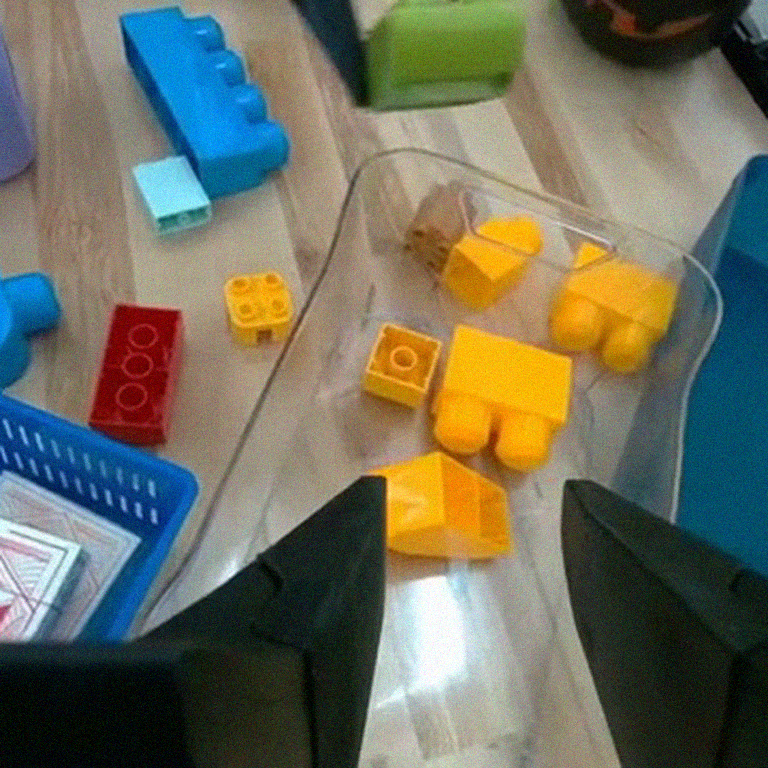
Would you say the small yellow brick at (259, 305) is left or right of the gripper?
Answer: Left.
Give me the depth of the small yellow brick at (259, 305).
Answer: 35.7 centimeters.
